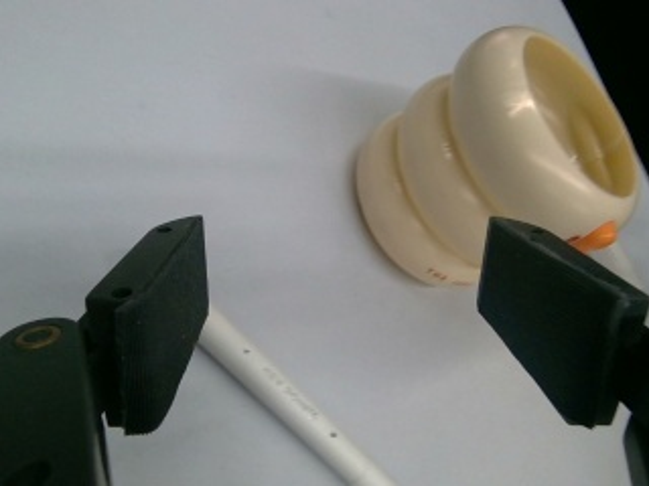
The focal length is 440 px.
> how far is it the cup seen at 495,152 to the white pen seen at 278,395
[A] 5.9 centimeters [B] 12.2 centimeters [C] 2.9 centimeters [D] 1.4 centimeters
B
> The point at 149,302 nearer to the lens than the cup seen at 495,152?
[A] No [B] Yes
B
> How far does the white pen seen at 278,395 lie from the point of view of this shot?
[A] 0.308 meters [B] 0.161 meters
B
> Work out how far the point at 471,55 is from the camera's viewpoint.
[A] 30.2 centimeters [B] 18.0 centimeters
B
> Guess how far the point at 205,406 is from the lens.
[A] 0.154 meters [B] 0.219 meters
A
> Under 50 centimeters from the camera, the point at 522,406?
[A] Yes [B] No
A
